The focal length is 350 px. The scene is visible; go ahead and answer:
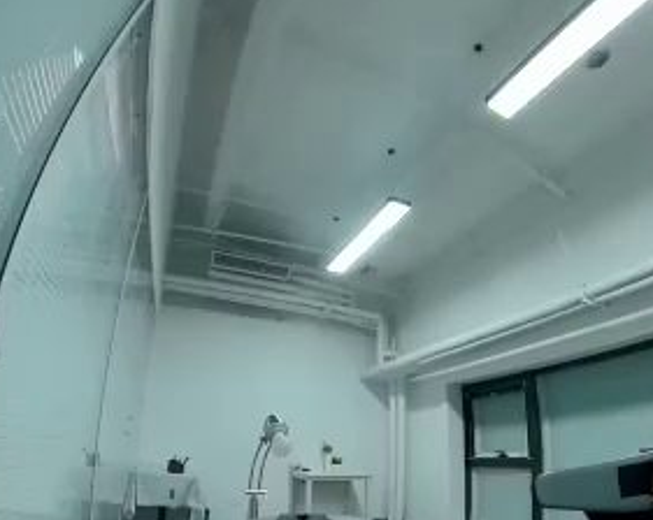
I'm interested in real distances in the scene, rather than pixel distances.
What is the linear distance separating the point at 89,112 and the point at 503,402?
159.17 inches

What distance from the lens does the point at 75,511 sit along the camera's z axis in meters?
0.879

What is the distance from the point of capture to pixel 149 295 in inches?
109.75

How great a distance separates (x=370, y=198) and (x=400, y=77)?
1.311 metres

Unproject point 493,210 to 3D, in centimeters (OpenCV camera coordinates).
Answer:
(171.3, -56.1, 355.4)

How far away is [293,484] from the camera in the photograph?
354.8 cm

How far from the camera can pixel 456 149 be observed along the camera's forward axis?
9.738 feet

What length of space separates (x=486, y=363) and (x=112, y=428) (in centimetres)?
323.4

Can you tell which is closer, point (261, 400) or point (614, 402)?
point (614, 402)

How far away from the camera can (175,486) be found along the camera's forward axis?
260.2cm

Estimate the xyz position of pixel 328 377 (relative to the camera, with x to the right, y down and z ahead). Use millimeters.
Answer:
(41, 1502, 4342)

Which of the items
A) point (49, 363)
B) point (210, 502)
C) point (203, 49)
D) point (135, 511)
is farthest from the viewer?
point (210, 502)

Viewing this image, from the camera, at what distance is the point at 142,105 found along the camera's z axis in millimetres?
1380

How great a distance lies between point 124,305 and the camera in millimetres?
1688

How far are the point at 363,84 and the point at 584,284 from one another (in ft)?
7.574

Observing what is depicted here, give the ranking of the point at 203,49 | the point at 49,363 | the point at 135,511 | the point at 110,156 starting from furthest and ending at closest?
the point at 135,511 → the point at 203,49 → the point at 110,156 → the point at 49,363

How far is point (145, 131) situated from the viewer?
1.510m

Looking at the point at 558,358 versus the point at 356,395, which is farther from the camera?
the point at 356,395

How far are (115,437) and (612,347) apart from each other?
3669 millimetres

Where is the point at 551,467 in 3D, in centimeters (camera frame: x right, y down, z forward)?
(216.6, 181.0, 260.1)

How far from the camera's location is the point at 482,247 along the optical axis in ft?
12.217

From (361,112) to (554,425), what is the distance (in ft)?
10.596

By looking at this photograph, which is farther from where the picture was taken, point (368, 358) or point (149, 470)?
point (368, 358)
